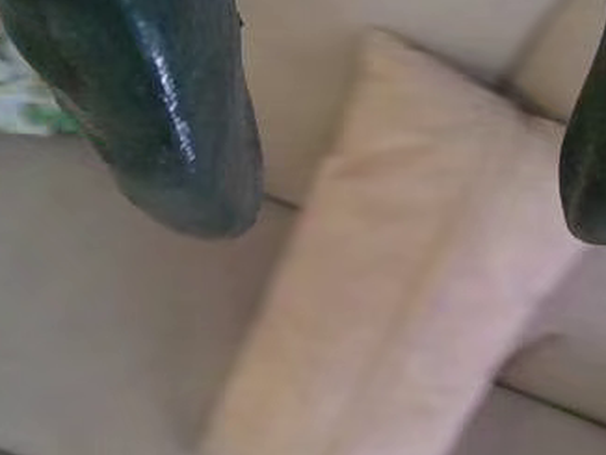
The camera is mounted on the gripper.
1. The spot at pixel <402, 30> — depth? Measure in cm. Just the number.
68.9
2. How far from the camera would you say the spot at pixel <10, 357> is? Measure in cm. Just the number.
92.4
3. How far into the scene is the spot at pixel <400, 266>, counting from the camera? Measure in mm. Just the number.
727
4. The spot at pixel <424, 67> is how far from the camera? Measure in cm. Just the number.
67.2
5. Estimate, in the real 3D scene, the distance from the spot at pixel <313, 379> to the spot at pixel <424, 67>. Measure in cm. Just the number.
34.7
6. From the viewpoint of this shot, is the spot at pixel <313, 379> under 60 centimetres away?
Nope
